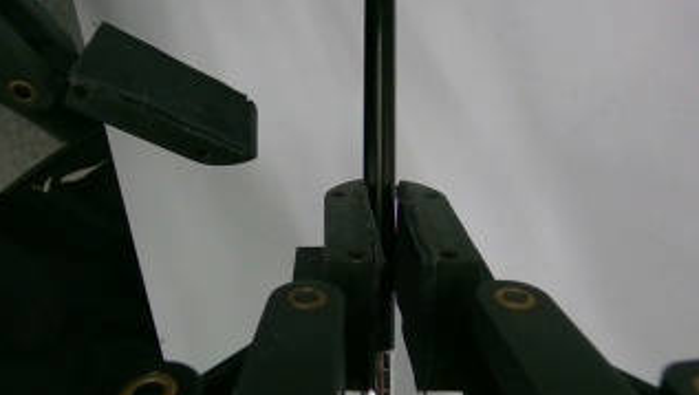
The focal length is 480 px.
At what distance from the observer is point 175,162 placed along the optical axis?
222 millimetres

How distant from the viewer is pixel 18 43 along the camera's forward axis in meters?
0.082

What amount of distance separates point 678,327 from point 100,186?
1.040 feet

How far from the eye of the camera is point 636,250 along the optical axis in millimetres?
171

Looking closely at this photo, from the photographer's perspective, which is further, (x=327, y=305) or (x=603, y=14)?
(x=603, y=14)

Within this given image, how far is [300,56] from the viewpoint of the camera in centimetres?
22.0

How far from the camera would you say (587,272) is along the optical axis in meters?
0.173

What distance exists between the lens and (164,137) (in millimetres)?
98

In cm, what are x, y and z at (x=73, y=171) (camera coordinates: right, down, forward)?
(-20.4, -2.0, 34.8)

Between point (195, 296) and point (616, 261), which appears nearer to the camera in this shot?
point (616, 261)

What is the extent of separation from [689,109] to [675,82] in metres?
0.011

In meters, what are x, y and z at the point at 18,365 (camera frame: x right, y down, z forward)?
(-0.158, 0.080, 0.225)

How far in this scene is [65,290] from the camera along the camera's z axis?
254 millimetres

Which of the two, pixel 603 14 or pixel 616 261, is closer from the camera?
pixel 616 261

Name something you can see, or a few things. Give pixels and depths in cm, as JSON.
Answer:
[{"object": "pen", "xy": [380, 60], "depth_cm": 9.0}]

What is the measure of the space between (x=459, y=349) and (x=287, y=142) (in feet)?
0.492

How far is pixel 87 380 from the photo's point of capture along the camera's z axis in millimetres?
228
